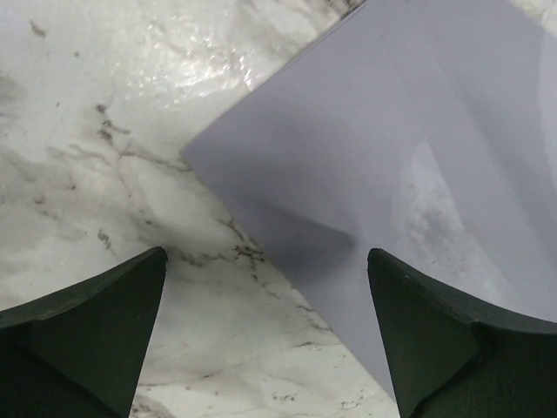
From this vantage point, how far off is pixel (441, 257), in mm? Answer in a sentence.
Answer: The camera sees pixel (441, 257) at a depth of 171 millimeters.
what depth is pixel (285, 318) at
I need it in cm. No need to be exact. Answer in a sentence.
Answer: In camera coordinates, pixel (285, 318) has a depth of 17 centimeters.
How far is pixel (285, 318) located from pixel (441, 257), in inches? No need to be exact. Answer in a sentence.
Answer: A string stretched from pixel (285, 318) to pixel (441, 257) would measure 3 inches.
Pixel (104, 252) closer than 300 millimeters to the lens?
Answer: Yes.
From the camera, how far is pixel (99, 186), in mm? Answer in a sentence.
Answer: The range from the camera to pixel (99, 186) is 141 millimeters.
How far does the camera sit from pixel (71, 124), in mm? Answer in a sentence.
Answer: The camera is separated from pixel (71, 124) by 134 millimeters.
